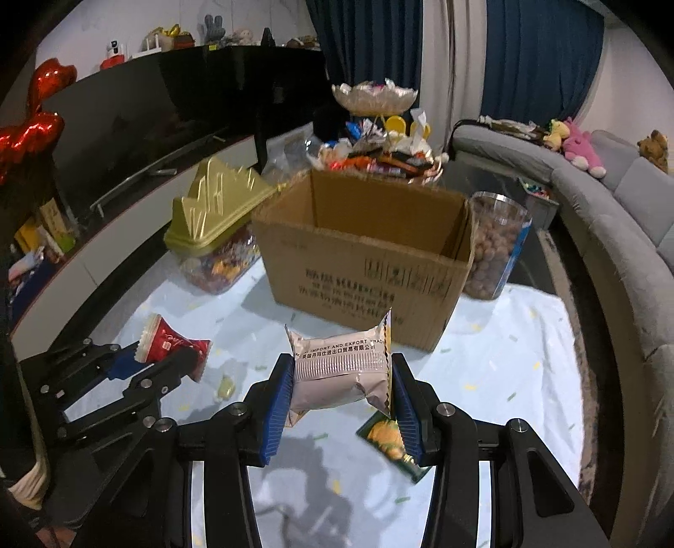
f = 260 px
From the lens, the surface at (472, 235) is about 22.8 cm away.
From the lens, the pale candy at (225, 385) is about 27.6 cm away.
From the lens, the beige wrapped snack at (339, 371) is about 10.3 cm away.
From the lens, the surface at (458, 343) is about 31.6 cm away.
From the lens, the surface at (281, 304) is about 37.0 cm away.
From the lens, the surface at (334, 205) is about 38.0 cm away.
